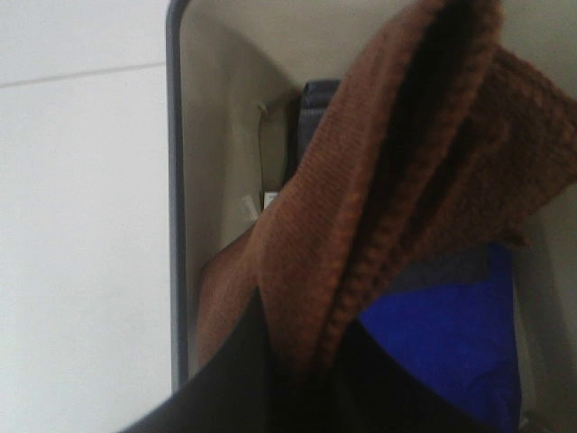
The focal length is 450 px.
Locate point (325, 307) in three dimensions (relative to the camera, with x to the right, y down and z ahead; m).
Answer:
(0.007, 0.020, 0.087)

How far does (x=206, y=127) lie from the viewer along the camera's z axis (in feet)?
0.946

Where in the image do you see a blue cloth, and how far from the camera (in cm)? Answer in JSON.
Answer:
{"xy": [451, 335], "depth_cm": 35.2}

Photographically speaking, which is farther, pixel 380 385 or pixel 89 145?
pixel 89 145

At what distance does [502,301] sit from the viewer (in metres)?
0.365

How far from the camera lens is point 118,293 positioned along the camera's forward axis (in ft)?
1.458

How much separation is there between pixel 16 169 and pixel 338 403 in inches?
20.25

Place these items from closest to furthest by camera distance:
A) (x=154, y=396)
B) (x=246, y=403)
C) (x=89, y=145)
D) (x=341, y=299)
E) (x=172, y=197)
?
(x=246, y=403), (x=341, y=299), (x=172, y=197), (x=154, y=396), (x=89, y=145)

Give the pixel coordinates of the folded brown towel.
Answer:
[398, 179]

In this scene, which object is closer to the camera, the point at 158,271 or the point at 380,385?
the point at 380,385

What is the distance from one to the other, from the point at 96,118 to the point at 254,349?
1.520 ft

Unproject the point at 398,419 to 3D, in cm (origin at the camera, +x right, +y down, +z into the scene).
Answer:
(1.5, 3.0, 6.3)

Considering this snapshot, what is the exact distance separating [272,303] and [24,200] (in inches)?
18.31

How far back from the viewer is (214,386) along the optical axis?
2.87 inches

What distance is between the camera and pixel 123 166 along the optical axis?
1.547ft

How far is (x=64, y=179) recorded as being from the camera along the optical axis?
476 mm

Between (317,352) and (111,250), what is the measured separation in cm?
40.9

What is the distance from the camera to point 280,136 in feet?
1.503

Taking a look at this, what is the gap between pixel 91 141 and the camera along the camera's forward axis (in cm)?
48.2
